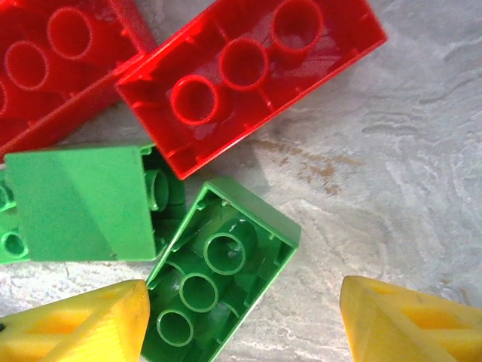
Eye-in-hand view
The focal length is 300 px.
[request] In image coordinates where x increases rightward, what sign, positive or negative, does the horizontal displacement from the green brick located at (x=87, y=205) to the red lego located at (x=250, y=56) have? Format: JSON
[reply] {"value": "positive"}
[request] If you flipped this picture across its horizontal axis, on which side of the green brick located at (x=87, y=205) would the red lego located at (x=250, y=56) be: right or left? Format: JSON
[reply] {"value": "right"}
